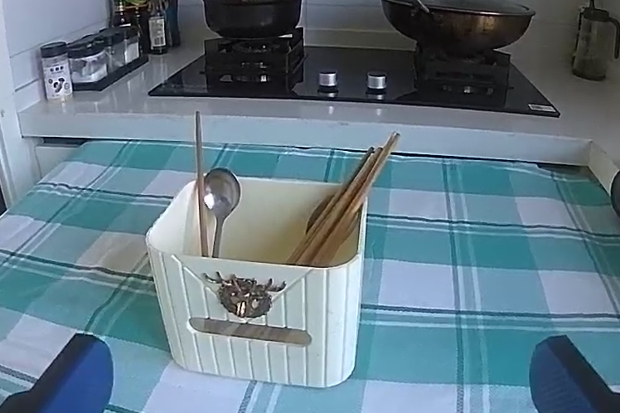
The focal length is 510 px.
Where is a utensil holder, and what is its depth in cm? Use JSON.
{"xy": [243, 314], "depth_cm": 36.4}
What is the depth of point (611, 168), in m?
0.663
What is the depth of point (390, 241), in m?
0.592
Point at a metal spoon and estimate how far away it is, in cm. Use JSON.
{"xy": [220, 183], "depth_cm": 45.0}
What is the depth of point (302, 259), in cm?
42.1
